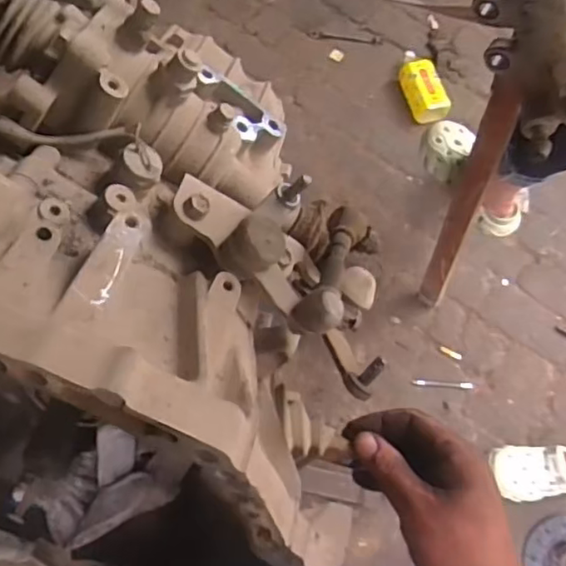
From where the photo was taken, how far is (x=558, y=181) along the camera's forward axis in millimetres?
1533

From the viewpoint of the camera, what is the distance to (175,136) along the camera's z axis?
40.6 cm

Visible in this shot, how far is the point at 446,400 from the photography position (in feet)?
4.62

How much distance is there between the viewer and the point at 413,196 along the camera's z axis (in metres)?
1.57

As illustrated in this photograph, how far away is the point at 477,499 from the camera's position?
403mm

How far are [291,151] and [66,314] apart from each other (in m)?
1.40

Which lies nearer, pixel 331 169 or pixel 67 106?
pixel 67 106

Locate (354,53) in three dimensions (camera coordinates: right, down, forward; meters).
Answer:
(0.190, -0.608, 1.670)

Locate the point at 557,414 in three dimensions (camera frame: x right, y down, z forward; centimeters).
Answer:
(61.0, 29.4, 140.8)

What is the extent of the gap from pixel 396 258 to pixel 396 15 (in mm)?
643

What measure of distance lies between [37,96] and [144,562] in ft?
1.14

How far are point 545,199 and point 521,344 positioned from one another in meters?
0.37

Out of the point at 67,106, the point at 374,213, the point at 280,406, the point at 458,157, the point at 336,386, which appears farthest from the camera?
the point at 374,213

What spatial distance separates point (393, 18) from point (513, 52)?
1435 mm

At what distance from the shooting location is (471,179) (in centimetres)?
109.7

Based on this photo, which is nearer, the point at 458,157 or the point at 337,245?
the point at 337,245

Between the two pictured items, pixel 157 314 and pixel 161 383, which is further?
pixel 157 314

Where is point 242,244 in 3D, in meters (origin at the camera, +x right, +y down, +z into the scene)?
(-0.024, -0.023, 0.366)

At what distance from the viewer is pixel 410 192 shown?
156.6cm

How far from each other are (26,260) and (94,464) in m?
0.24

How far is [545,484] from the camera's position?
4.178 ft

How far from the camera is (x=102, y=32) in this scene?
0.38 m

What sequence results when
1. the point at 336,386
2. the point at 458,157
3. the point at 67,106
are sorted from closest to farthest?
1. the point at 67,106
2. the point at 458,157
3. the point at 336,386
